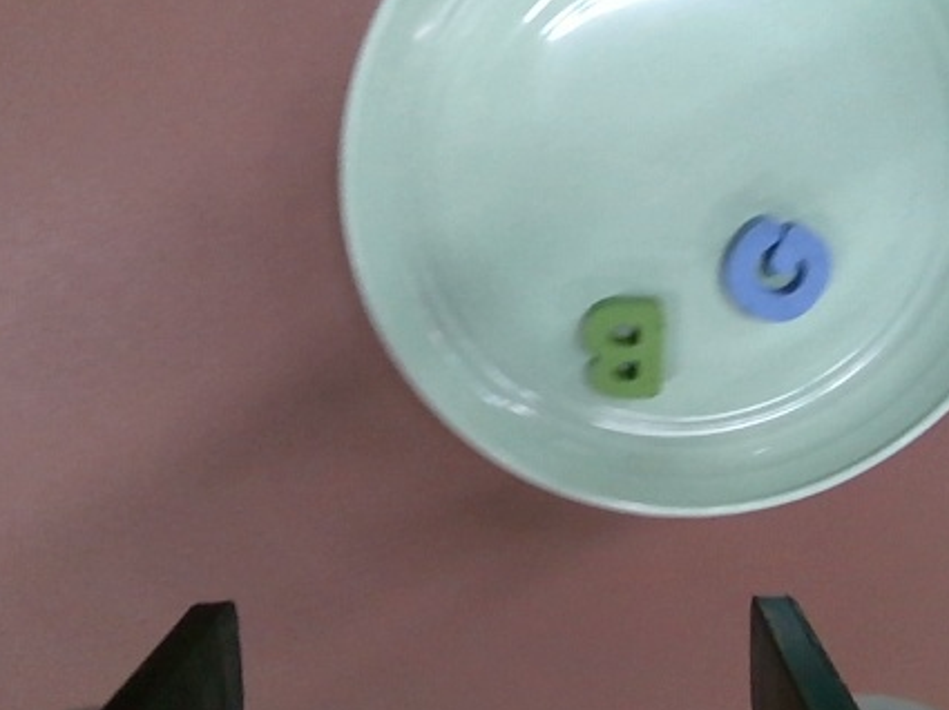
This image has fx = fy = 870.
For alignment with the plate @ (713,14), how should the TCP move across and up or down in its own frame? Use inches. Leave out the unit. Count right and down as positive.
(2.2, -5.1)
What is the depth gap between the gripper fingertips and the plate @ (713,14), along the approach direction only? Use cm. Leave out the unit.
9.4
